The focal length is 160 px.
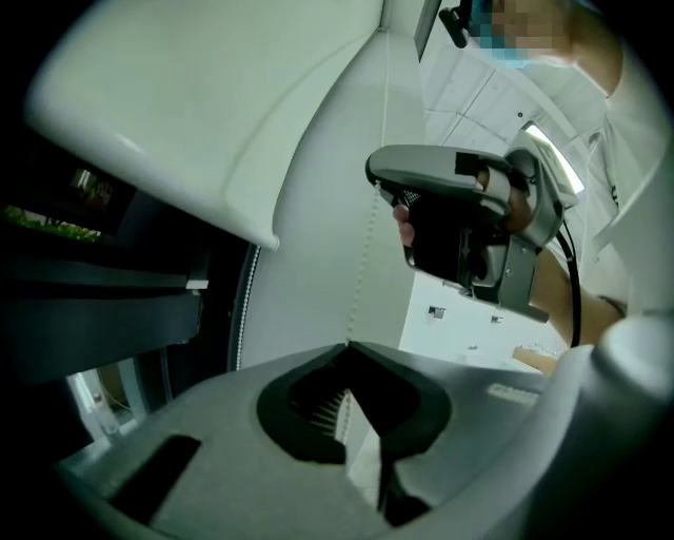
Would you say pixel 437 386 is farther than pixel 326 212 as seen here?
No

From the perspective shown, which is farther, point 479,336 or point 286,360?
point 479,336

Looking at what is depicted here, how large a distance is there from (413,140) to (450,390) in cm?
35.5

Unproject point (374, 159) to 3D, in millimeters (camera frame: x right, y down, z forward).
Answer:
(24, -78, 98)

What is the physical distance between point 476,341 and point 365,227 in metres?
2.486

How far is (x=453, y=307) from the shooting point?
5.543 feet

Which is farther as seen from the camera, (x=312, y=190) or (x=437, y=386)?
(x=312, y=190)

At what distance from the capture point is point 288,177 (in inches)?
8.85

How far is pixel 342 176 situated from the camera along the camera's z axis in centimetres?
22.5

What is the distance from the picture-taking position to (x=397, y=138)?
23.2 centimetres

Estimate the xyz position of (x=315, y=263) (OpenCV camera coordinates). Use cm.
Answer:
(-3.5, -0.9, 22.4)

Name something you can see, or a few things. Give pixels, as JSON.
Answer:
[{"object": "chain", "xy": [369, 237]}]

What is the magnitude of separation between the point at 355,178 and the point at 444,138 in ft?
6.196

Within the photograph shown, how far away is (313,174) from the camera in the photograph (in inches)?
8.86

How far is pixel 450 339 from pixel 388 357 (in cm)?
222.7

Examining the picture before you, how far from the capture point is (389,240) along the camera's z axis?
22.2cm

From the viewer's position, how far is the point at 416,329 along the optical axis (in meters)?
1.689

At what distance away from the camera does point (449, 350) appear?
1640 mm
